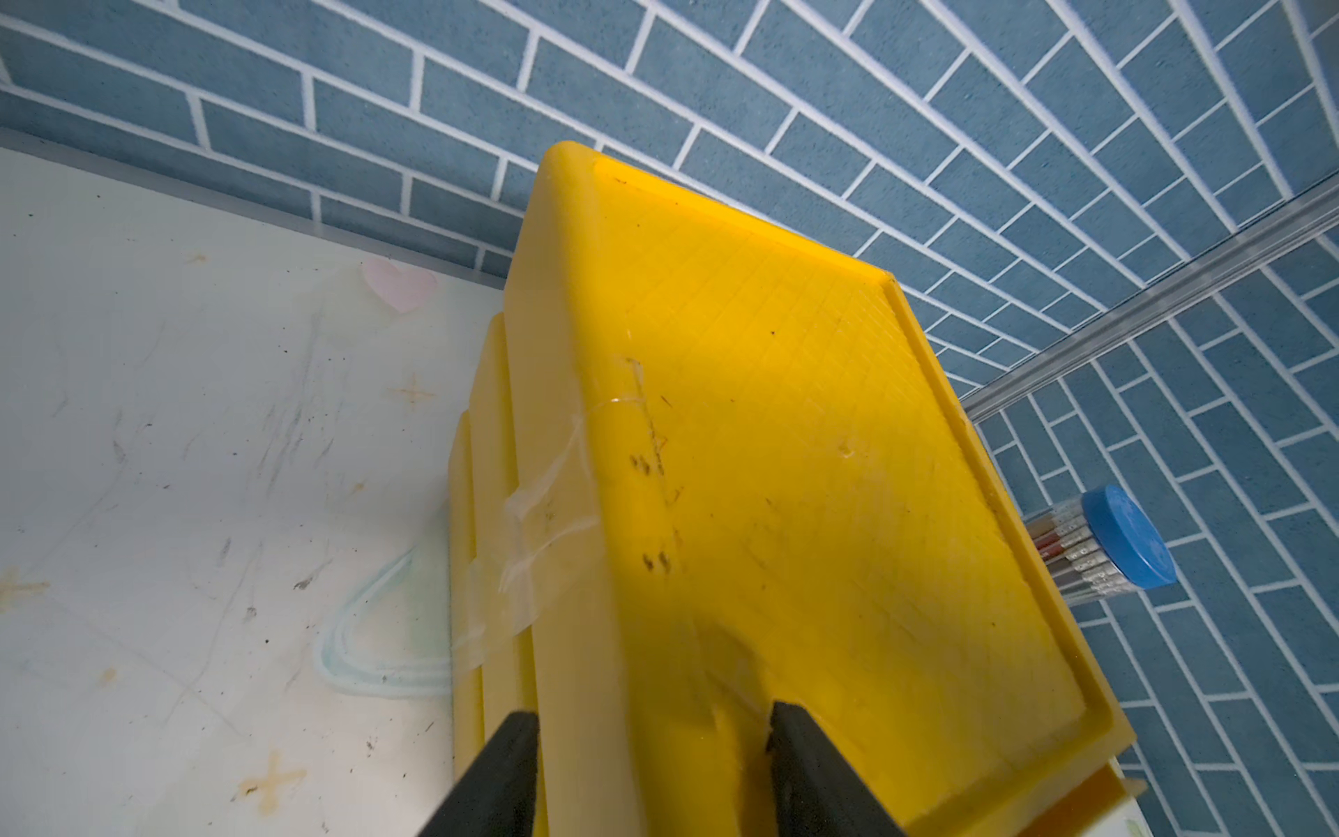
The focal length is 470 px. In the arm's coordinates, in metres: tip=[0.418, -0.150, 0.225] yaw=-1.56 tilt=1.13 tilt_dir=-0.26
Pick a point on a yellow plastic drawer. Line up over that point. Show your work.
Yellow plastic drawer: pixel (764, 527)
Going straight down, the gripper lands at: (654, 713)
Gap right in the picture ≈ 0.028 m
Gap up in the picture ≈ 0.041 m
Picture right, in the arm's axes = (cos(yaw), sin(yaw)) = (cos(-1.56), sin(-1.56)) = (0.011, -1.000)
Picture up, in the arm's axes = (-sin(yaw), cos(yaw)) = (1.000, 0.011)
Move = gap right × picture right + gap up × picture up = 0.028 × (0.011, -1.000) + 0.041 × (1.000, 0.011) = (0.041, -0.028) m
New position = tip + move = (0.418, -0.150) + (0.041, -0.028) = (0.459, -0.178) m
Distance to move = √(0.041² + (-0.028)²) = 0.050 m
Lined up to begin with (within 0.02 m)? 0.050 ≥ 0.02, so no
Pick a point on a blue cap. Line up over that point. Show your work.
Blue cap: pixel (1127, 536)
Going straight down, the gripper lands at: (654, 713)
Gap right in the picture ≈ 0.361 m
Gap up in the picture ≈ 0.115 m
Picture right, in the arm's axes = (cos(yaw), sin(yaw)) = (cos(-1.56), sin(-1.56)) = (0.011, -1.000)
Picture up, in the arm's axes = (-sin(yaw), cos(yaw)) = (1.000, 0.011)
Move = gap right × picture right + gap up × picture up = 0.361 × (0.011, -1.000) + 0.115 × (1.000, 0.011) = (0.119, -0.360) m
New position = tip + move = (0.418, -0.150) + (0.119, -0.360) = (0.537, -0.510) m
Distance to move = √(0.119² + (-0.360)²) = 0.379 m
Lined up to begin with (within 0.02 m)? 0.379 ≥ 0.02, so no
